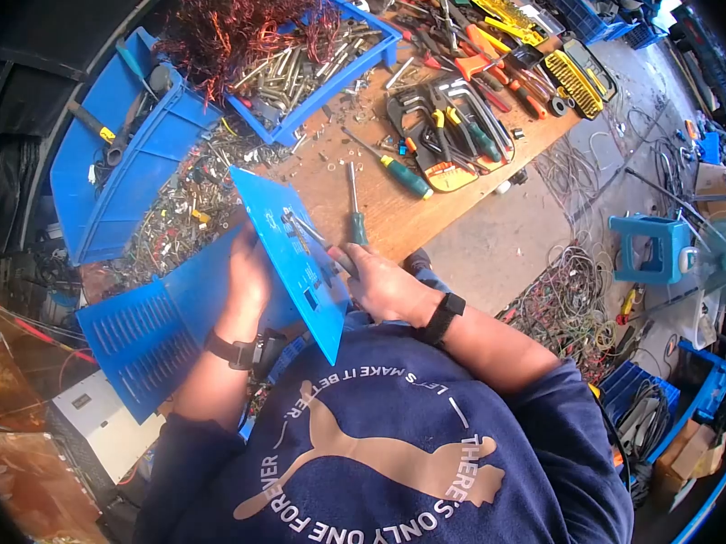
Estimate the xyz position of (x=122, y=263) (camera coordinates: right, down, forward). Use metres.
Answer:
(-0.627, -0.021, 0.524)

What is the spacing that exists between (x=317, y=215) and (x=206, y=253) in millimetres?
249

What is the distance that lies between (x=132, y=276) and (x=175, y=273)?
176 mm

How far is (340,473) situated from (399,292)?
0.656 feet

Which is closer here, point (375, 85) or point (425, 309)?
point (425, 309)

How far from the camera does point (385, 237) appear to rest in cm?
50.5

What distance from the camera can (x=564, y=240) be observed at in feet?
3.61

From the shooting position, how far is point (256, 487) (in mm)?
149

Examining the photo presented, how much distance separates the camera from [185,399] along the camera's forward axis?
25.9 cm

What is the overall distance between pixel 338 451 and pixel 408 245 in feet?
1.26

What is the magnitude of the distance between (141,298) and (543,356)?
668mm

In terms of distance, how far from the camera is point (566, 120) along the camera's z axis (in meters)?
0.43

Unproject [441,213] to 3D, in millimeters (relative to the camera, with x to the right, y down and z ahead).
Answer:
(145, -107, 494)

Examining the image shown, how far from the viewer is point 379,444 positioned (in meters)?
0.19

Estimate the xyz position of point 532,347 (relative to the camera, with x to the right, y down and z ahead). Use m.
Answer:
(0.178, 0.080, 0.246)

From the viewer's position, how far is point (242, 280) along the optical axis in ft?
0.93

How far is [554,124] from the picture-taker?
1.434ft

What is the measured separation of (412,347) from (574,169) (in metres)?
1.40

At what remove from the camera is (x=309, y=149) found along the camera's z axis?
0.48m
